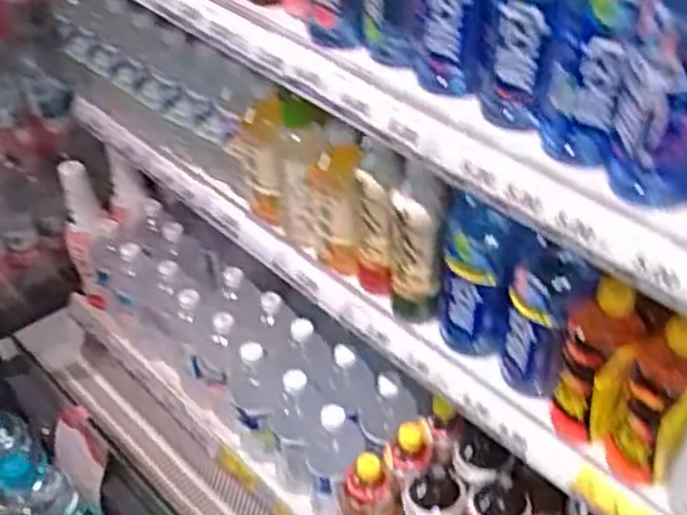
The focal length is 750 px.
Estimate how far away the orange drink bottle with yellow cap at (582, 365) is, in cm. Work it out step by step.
Edge pixels: (630, 285), (556, 432)
Actual span ≈ 16.3 cm
Span in the image = √((630 - 556)² + (432 - 285)²) = 165 px
Depth = focal length × actual span / span in the image = 750 × 16.3 / 165 = 74.1 cm
